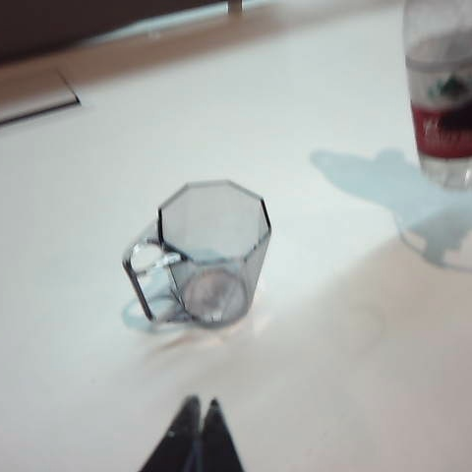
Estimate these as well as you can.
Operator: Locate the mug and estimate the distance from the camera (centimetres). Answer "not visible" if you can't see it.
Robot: (212, 252), 39 centimetres
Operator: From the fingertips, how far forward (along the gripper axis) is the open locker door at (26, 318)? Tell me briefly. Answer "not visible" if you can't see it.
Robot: not visible
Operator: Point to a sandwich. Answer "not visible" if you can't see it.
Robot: not visible
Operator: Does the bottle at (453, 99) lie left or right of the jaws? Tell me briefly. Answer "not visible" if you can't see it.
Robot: Confirmed: right.
